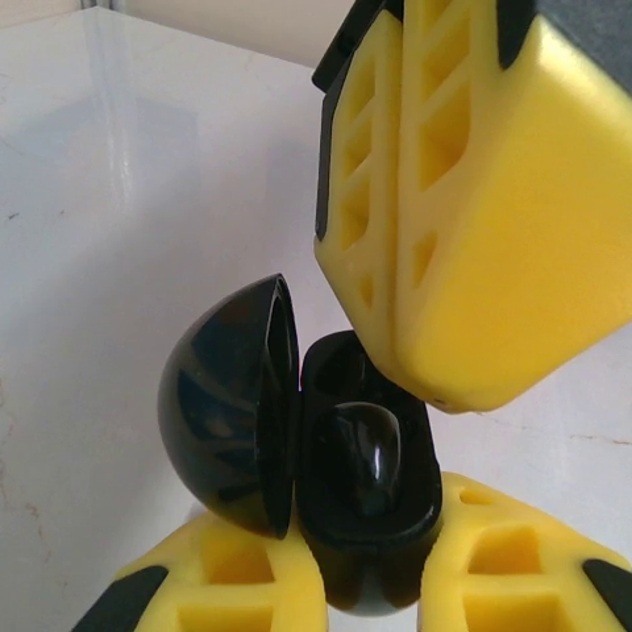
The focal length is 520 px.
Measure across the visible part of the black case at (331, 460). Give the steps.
Physical size ≈ 4.8 cm
Edges: (179, 341), (433, 539)
Size in pixels = sqrt((433 - 179)^2 + (539 - 341)^2) = 322 px
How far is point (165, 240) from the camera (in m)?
0.31
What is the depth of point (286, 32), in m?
0.65
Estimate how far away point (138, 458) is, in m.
0.20
